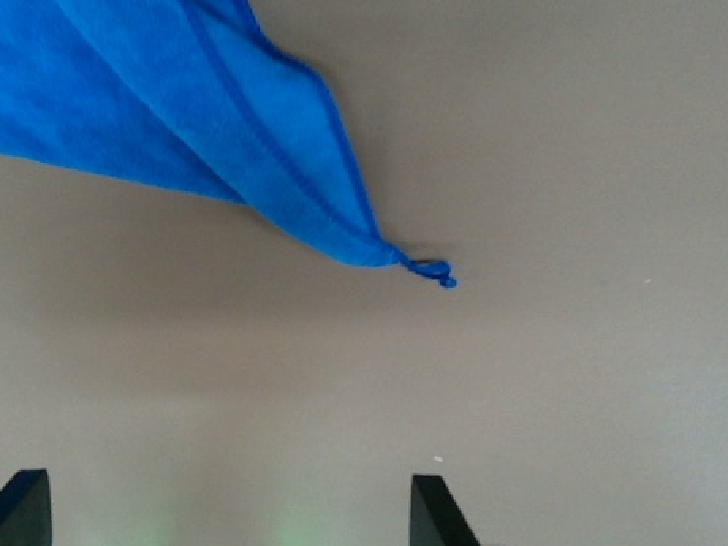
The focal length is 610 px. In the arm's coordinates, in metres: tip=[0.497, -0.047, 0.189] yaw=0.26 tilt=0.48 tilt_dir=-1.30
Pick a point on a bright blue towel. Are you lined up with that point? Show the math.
Bright blue towel: at (53, 22)
Spot straight below the gripper: (248, 191)
Offset right in the image ≈ -0.086 m
Offset up in the image ≈ 0.078 m
Image right, in the arm's axes = (cos(yaw), sin(yaw)) = (cos(0.26), sin(0.26)) = (0.966, 0.257)
Image up, in the arm's axes = (-sin(yaw), cos(yaw)) = (-0.257, 0.966)
Move = offset right * image right + offset up * image up = -0.086 * (0.966, 0.257) + 0.078 * (-0.257, 0.966) = (-0.103, 0.053) m
Goal = tip + move = (0.497, -0.047) + (-0.103, 0.053) = (0.394, 0.006) m
Length of the move = sqrt((-0.103)^2 + 0.053^2) = 0.116 m
Lined up (within 0.02 m)? 0.116 >= 0.02, so no
